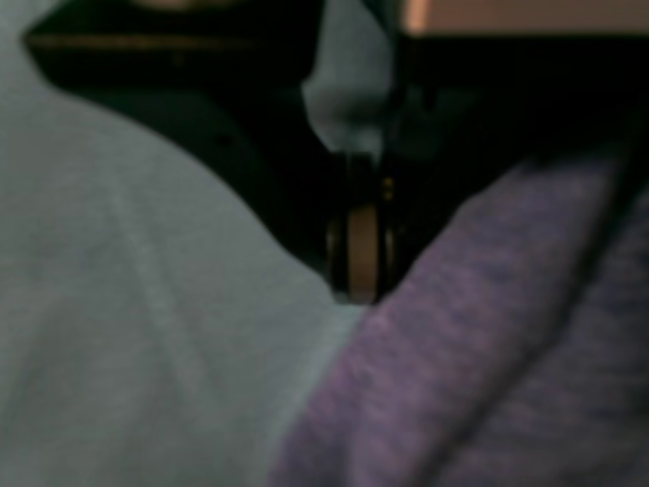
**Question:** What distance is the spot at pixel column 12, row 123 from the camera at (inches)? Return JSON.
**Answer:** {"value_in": 4.2}

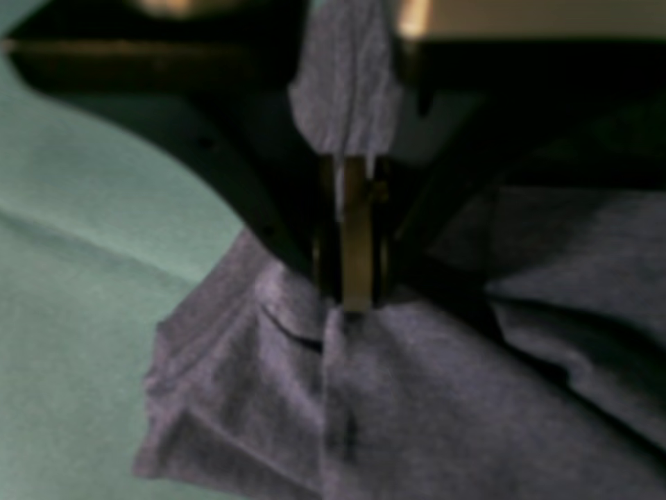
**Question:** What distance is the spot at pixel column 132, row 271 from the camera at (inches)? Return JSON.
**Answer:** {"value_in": 7.1}

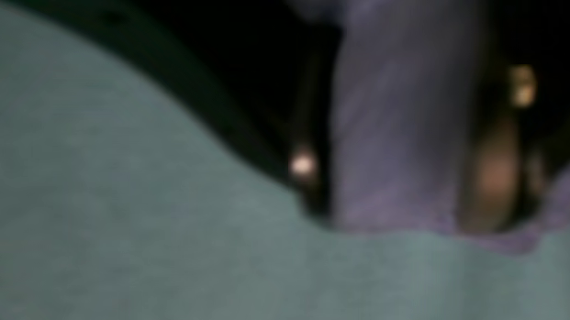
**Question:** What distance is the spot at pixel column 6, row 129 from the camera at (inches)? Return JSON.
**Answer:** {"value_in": 4.3}

